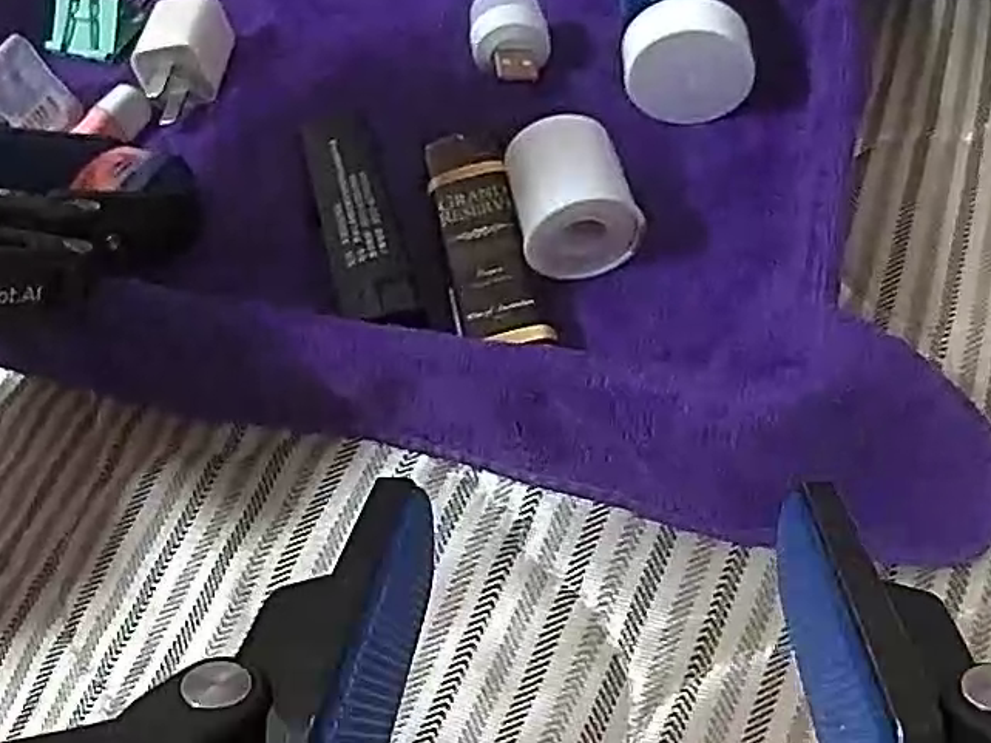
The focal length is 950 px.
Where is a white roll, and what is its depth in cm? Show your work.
Position in the image: (582, 224)
Edges: (559, 116), (592, 275)
Apparent size = √((592 − 559)² + (275 − 116)²) = 162 px
Physical size ≈ 4.1 cm
Distance = focal length × physical size / apparent size = 950 × 4.1 / 162 = 24.0 cm
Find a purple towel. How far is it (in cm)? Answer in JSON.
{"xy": [710, 379], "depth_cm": 18.2}
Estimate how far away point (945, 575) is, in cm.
18.8
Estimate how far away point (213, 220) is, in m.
0.266
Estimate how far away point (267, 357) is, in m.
0.203
